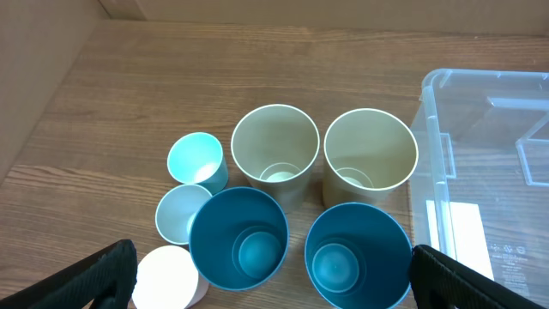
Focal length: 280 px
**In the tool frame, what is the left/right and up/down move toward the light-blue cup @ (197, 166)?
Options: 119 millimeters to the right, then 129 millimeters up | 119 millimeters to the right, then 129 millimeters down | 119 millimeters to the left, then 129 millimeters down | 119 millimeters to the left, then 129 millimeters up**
119 millimeters to the left, then 129 millimeters down

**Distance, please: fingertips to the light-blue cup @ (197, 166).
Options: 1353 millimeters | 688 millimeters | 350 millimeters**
350 millimeters

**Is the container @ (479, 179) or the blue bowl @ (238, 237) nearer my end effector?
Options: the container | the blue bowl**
the blue bowl

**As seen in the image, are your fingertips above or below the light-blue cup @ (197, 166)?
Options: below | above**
below

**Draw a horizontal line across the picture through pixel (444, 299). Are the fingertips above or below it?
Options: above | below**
above

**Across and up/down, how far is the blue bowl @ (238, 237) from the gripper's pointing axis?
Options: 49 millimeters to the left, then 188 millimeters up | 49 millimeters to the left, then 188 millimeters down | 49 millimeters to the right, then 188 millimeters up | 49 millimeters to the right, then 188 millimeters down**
49 millimeters to the left, then 188 millimeters down

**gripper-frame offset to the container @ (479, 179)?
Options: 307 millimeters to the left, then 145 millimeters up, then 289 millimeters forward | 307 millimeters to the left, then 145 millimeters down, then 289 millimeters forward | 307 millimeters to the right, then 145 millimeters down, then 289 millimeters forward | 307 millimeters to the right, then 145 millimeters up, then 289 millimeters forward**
307 millimeters to the right, then 145 millimeters down, then 289 millimeters forward

